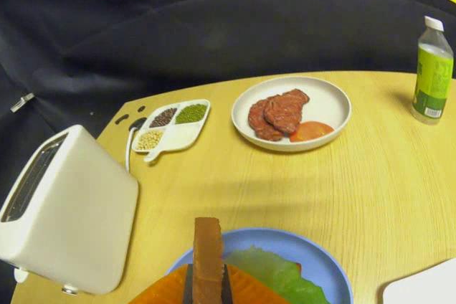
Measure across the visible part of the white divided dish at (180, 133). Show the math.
Actual span ~ 16.4 cm
Opposite edges: (132, 143), (208, 115)
Span in the image = sqrt((208 - 132)**2 + (143 - 115)**2) = 81 px
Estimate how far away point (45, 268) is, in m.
0.174
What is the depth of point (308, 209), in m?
0.260
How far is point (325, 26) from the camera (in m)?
0.368
